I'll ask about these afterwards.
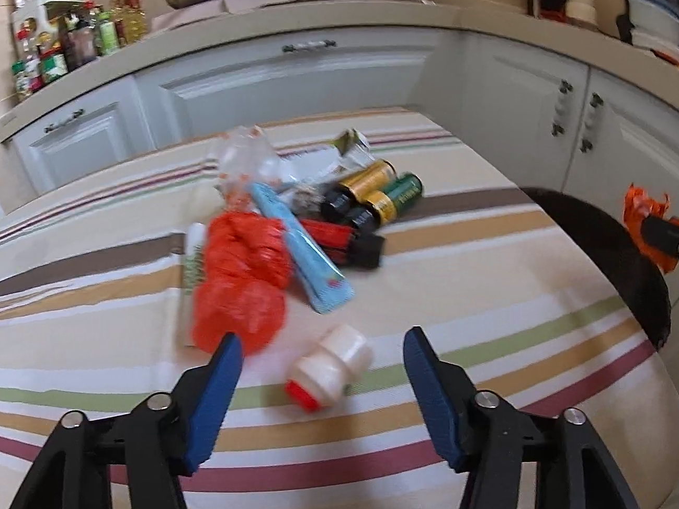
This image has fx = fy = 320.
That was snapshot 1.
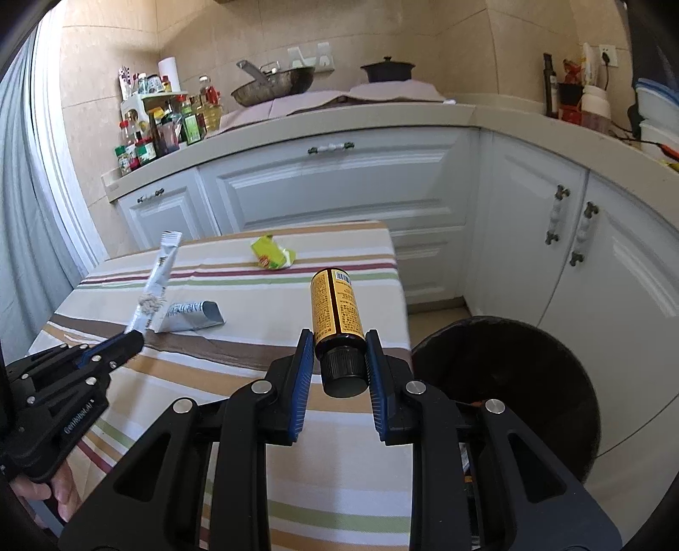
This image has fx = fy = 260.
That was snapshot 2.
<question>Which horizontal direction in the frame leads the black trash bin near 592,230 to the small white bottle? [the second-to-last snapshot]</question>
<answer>left</answer>
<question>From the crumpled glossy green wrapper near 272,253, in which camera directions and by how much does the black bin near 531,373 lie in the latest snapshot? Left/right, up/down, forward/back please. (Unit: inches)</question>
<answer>14.1 inches to the right, 6.6 inches down, 2.1 inches back</answer>
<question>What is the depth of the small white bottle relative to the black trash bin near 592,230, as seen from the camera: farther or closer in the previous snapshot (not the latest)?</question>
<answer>closer</answer>
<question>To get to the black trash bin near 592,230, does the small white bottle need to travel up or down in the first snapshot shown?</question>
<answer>up</answer>
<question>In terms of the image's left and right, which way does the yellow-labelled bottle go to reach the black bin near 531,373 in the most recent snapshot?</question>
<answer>right</answer>
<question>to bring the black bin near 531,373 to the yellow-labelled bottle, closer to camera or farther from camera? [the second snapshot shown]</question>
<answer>closer</answer>
